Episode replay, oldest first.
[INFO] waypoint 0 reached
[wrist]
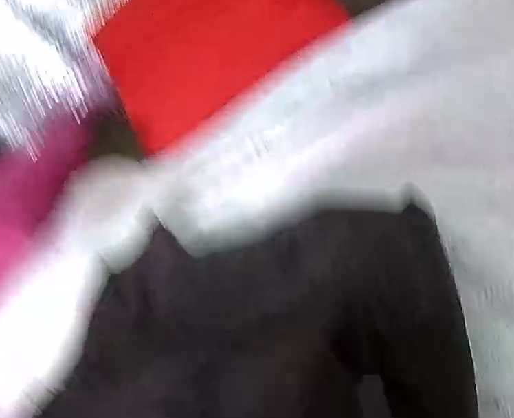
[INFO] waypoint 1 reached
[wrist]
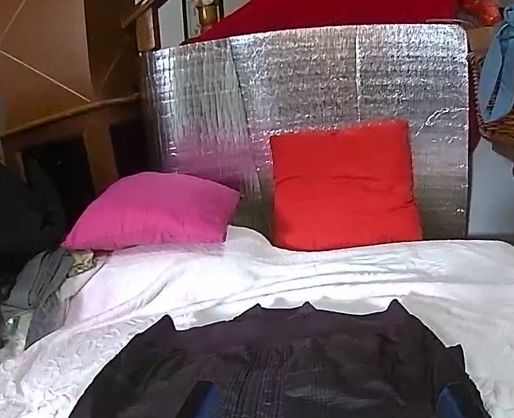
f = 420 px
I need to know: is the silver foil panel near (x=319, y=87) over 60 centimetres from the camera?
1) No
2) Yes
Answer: 2) Yes
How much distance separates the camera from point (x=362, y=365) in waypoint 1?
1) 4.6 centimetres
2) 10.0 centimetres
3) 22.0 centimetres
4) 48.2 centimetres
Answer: 4) 48.2 centimetres
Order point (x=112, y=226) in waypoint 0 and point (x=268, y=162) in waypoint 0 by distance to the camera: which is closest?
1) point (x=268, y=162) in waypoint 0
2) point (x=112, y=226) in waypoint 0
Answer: 1) point (x=268, y=162) in waypoint 0
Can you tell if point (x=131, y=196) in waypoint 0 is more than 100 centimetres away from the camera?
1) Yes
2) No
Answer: 2) No
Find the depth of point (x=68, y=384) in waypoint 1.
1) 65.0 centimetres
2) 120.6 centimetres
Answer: 1) 65.0 centimetres
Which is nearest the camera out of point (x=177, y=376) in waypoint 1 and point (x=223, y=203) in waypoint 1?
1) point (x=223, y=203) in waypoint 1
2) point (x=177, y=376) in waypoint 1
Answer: 2) point (x=177, y=376) in waypoint 1
